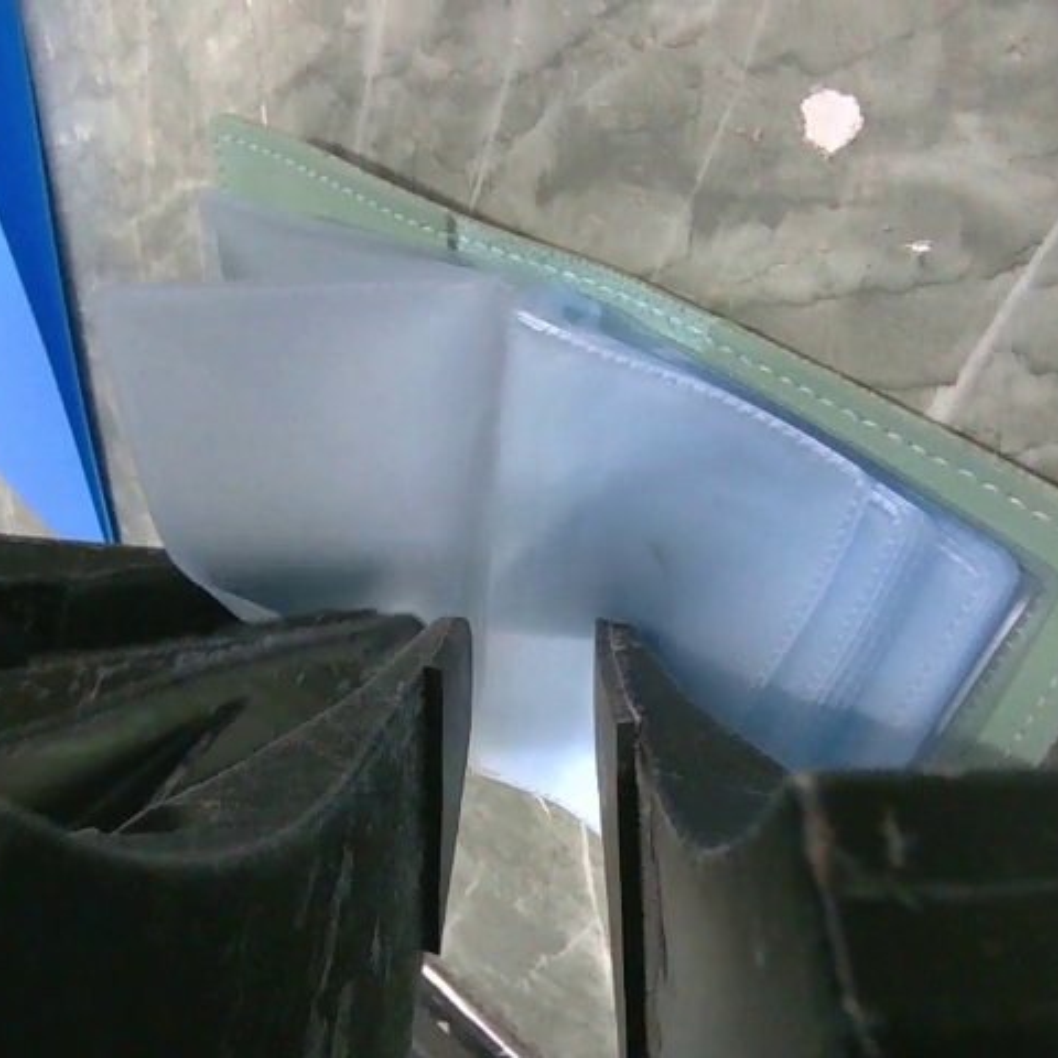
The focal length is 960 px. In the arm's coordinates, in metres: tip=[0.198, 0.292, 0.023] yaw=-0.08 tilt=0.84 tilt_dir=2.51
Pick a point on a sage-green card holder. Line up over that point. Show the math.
Sage-green card holder: pixel (452, 428)
Where the gripper would land: (596, 608)
Offset right in the picture ~ -0.030 m
Offset up in the picture ~ 0.026 m
Picture right, in the arm's axes = (cos(yaw), sin(yaw)) = (cos(-0.08), sin(-0.08)) = (0.997, -0.080)
Picture up, in the arm's axes = (-sin(yaw), cos(yaw)) = (0.080, 0.997)
Move = offset right * picture right + offset up * picture up = -0.030 * (0.997, -0.080) + 0.026 * (0.080, 0.997) = (-0.028, 0.028) m
Goal = tip + move = (0.198, 0.292) + (-0.028, 0.028) = (0.170, 0.320) m
Length of the move = sqrt((-0.028)**2 + 0.028**2) = 0.040 m
Already lined up (within 0.02 m)? 0.040 >= 0.02, so no
